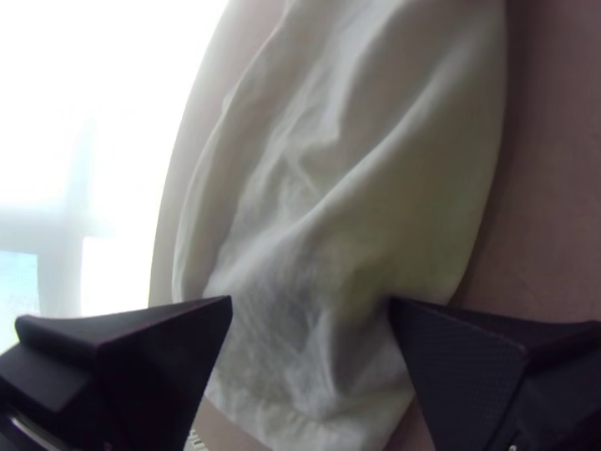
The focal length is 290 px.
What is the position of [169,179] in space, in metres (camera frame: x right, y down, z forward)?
(-0.192, -0.068, 0.388)

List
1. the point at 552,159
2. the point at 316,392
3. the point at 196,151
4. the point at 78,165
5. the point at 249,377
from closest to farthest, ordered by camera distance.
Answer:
the point at 552,159 < the point at 316,392 < the point at 249,377 < the point at 196,151 < the point at 78,165

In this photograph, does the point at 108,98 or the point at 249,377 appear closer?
the point at 249,377

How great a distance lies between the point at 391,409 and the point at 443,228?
88mm

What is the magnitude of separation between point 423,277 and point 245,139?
0.12 meters

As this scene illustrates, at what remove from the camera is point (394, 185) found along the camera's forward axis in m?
0.10

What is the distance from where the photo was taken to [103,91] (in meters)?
0.43

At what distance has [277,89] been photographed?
14.7 centimetres

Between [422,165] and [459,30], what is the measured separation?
0.07m

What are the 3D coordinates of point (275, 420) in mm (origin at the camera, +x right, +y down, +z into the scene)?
(-15, 111, 137)

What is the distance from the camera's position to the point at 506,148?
0.323 ft

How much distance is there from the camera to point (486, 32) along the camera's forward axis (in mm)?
87

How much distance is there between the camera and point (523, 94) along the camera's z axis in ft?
0.30

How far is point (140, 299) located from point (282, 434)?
1.773ft

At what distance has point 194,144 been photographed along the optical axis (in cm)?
33.8

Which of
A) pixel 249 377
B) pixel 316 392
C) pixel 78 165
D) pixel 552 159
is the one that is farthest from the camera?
pixel 78 165

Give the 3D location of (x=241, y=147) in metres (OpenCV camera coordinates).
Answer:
(-0.033, -0.043, 0.153)

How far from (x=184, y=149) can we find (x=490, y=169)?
0.36 meters

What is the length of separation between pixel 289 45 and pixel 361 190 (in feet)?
0.35

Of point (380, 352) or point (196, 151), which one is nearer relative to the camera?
point (380, 352)

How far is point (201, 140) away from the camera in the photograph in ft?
1.05

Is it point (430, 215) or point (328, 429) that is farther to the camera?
point (328, 429)

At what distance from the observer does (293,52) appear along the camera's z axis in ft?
0.47
